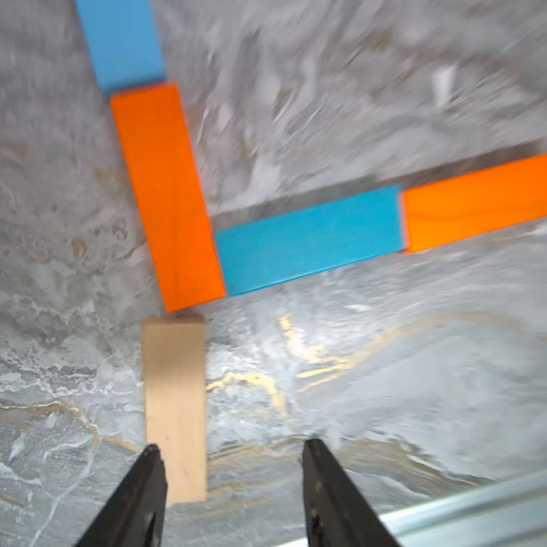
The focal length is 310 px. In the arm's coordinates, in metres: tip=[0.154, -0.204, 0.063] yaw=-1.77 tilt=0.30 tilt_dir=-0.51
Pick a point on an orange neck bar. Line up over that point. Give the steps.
Orange neck bar: at (169, 199)
Spot straight below the gripper: (222, 359)
Error right in the picture: about -0.022 m
Error up in the picture: about 0.074 m
Picture right, in the arm's axes = (cos(yaw), sin(yaw)) = (cos(-1.77), sin(-1.77)) = (-0.198, -0.980)
Picture up, in the arm's axes = (-sin(yaw), cos(yaw)) = (0.980, -0.198)
Move = error right * picture right + error up * picture up = -0.022 * (-0.198, -0.980) + 0.074 * (0.980, -0.198) = (0.077, 0.007) m
Target = tip + move = (0.154, -0.204) + (0.077, 0.007) = (0.231, -0.197) m
Distance to move = sqrt(0.077^2 + 0.007^2) = 0.077 m
Already lined up (within 0.02 m)? 0.077 >= 0.02, so no
